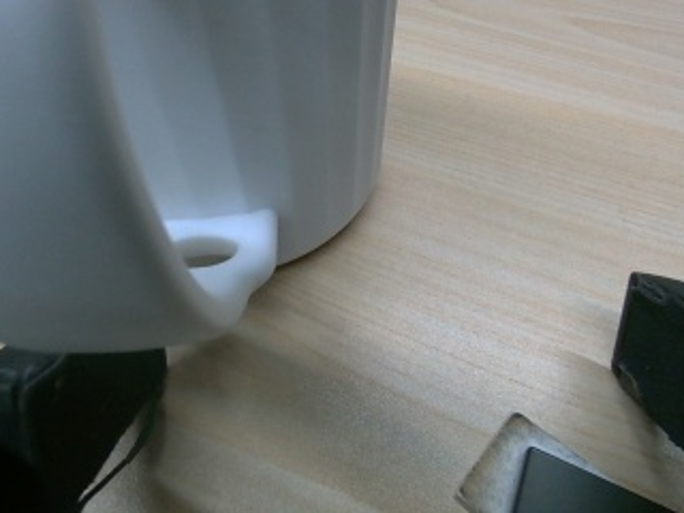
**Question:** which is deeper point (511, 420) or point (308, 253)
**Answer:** point (308, 253)

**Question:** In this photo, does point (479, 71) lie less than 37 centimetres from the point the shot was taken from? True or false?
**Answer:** true

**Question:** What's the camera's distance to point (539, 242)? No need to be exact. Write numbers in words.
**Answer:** twelve centimetres

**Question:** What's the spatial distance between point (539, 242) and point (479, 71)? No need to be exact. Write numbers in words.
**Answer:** eight centimetres

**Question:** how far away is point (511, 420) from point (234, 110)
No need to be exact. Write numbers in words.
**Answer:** eight centimetres

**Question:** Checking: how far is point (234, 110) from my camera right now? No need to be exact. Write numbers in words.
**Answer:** eight centimetres

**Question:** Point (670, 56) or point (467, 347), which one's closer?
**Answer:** point (467, 347)

